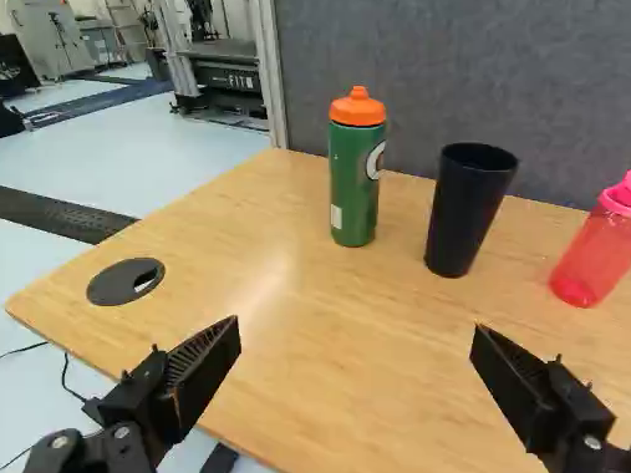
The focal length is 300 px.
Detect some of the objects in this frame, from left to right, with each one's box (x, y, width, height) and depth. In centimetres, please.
- green bottle: [329, 86, 57, 160], 35.5 cm
- black cup: [424, 143, 95, 135], 32.8 cm

